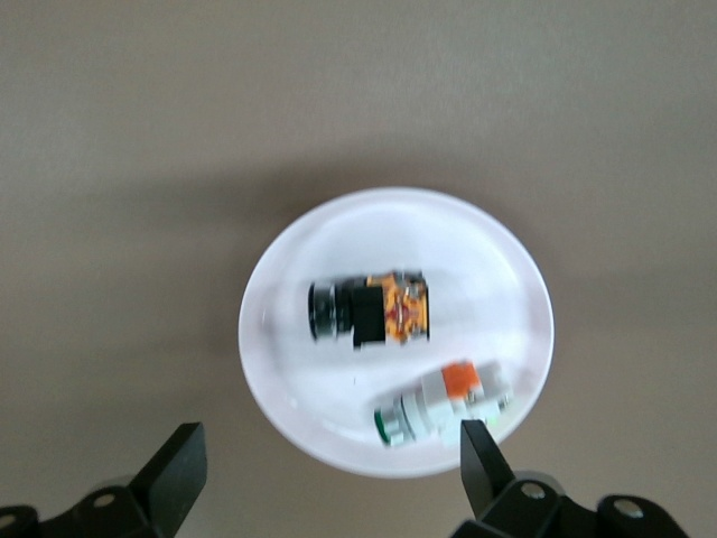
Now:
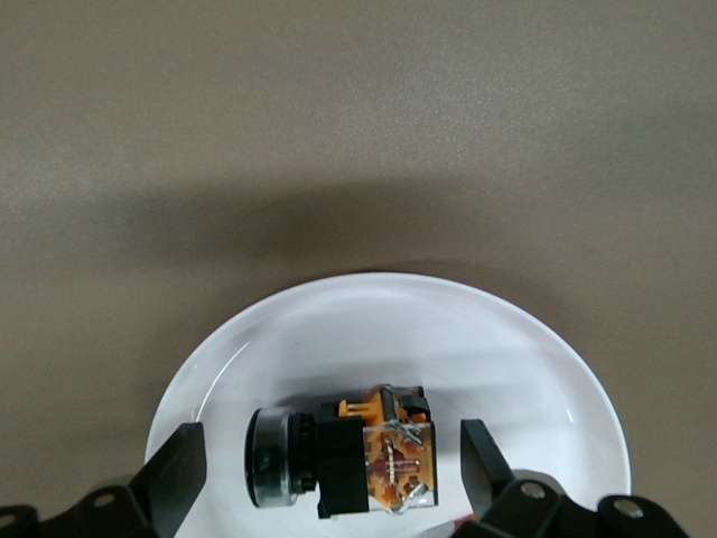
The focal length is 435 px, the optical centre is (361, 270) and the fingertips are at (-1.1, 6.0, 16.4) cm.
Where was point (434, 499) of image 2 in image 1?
[427, 335]
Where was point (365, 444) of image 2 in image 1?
[384, 299]
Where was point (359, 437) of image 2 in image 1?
[380, 296]
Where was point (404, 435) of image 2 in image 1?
[409, 293]
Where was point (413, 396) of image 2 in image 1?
[415, 275]
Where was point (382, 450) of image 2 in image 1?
[395, 303]
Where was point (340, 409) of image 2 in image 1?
[367, 281]
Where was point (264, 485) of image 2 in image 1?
[321, 325]
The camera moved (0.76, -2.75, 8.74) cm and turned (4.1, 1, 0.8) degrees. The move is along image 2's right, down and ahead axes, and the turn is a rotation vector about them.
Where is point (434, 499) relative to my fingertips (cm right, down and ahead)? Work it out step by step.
Same point in image 1: (427, 335)
Lens distortion: small
Corrected for the turn = (427, 335) rotated by (-4.1, -1, -0.8) degrees = (421, 366)
Parallax in y = 366 - 499 = -133 px
Pixels from centre = 366 - 270 = 96 px
Depth = (focal length × move down - pixels from centre × move ahead) / parallax = (435 × (-2.75) - 96 × 8.74) / (-133) = (-1196.25 - 839.04) / (-133) = -2035.29 / (-133) = 15.3 cm
Right of the camera = (x - centre x) × depth / focal length = (434 - 361) × 15.3 / 435 = 2.6 cm
Down from the camera = (y - centre y) × depth / focal length = (499 - 270) × 15.3 / 435 = 8.1 cm
From the fingertips = (right, down, depth) - fingertips = (2.6, 8.1, 15.3) - (-1.1, 6.0, 16.4) = (3.7, 2.1, -1.1) cm
Between the fingers? no
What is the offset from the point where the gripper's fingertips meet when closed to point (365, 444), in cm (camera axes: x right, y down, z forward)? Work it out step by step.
Same point in image 1: (384, 299)
Lens distortion: small
Corrected for the turn = (384, 299) rotated by (-4.1, -1, -0.8) degrees = (377, 330)
Parallax in y = 330 - 444 = -114 px
Pixels from centre = 330 - 270 = 60 px
Depth = (focal length × move down - pixels from centre × move ahead) / parallax = (435 × (-2.75) - 60 × 8.74) / (-114) = (-1196.25 - 524.4) / (-114) = -1720.65 / (-114) = 15.1 cm
Right of the camera = (x - centre x) × depth / focal length = (365 - 361) × 15.1 / 435 = 0.1 cm
Down from the camera = (y - centre y) × depth / focal length = (444 - 270) × 15.1 / 435 = 6.0 cm
From the fingertips = (right, down, depth) - fingertips = (0.1, 6.0, 15.1) - (-1.1, 6.0, 16.4) = (1.2, 0.0, -1.3) cm
Between the fingers? yes
